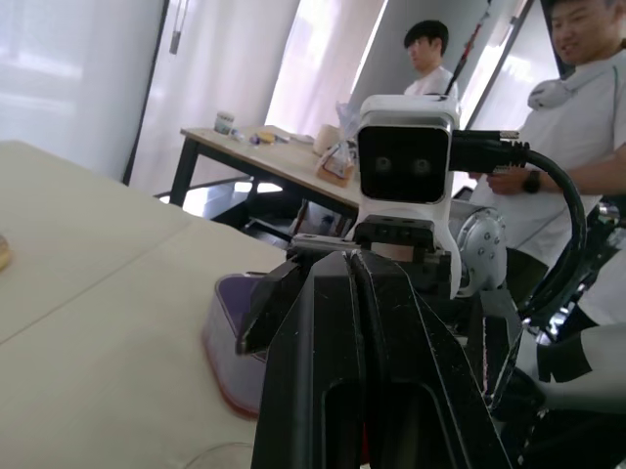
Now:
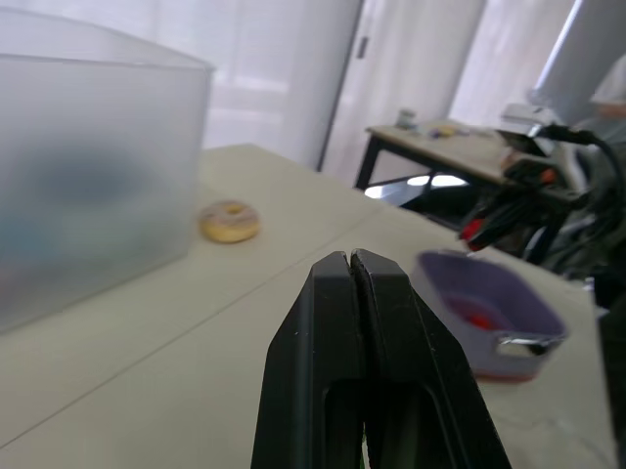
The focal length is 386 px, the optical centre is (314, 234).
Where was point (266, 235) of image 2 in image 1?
[23, 268]
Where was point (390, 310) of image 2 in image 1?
on the gripper
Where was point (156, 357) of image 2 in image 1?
out of view
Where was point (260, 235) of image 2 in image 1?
[13, 269]
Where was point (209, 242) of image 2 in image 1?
out of view
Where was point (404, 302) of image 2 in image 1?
on the gripper
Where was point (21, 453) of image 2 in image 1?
out of view
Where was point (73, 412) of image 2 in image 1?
out of view
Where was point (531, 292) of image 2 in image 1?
hidden
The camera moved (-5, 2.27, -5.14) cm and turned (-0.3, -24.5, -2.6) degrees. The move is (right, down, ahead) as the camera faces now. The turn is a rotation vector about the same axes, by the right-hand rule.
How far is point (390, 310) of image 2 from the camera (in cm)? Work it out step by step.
Same point in image 1: it moves with the camera, so can't triangulate
Depth by eye ≈ 6.6 cm
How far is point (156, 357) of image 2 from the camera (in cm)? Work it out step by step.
Same point in image 1: out of view, so can't triangulate
Depth by eye ≈ 33.6 cm
